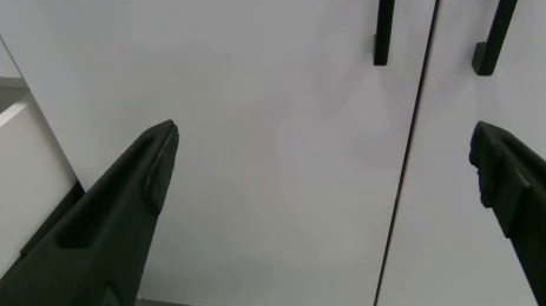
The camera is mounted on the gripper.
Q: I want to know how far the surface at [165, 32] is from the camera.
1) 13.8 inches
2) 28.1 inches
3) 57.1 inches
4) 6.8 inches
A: 1) 13.8 inches
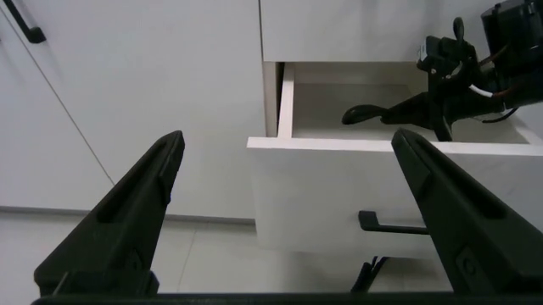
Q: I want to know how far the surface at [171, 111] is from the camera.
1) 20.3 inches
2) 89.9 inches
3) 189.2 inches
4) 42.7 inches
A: 1) 20.3 inches
